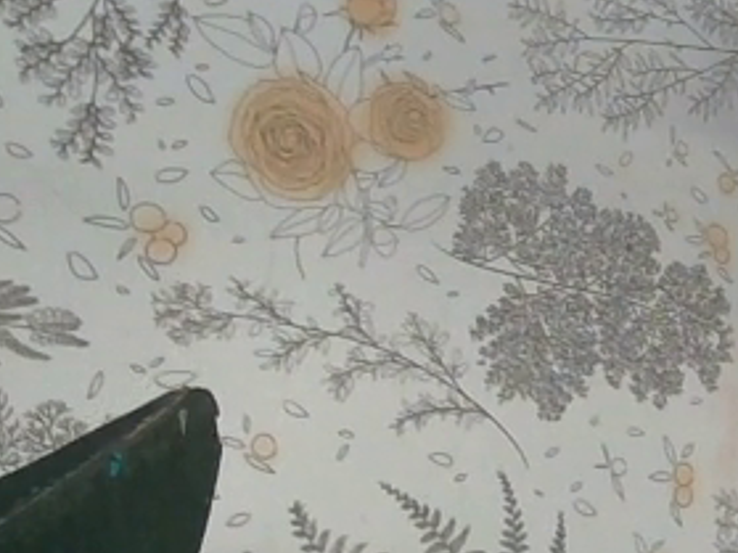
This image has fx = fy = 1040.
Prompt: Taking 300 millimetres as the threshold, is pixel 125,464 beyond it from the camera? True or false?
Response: false

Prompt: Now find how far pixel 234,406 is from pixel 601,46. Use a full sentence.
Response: The straight-line distance between pixel 601,46 and pixel 234,406 is 195 millimetres.

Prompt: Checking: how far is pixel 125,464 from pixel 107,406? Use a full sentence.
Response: From pixel 125,464 to pixel 107,406 it is 170 millimetres.

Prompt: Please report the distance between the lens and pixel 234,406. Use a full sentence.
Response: Pixel 234,406 appears at a camera distance of 303 millimetres.

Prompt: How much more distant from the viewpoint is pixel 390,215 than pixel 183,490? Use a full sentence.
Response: Behind pixel 183,490, at a greater camera distance, sits pixel 390,215, by 192 millimetres.

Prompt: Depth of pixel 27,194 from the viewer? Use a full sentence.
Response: The distance from the camera to pixel 27,194 is 287 millimetres.

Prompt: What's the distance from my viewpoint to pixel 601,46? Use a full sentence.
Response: Pixel 601,46 sits 386 millimetres from the camera.

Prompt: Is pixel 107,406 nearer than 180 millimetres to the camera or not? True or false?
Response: false

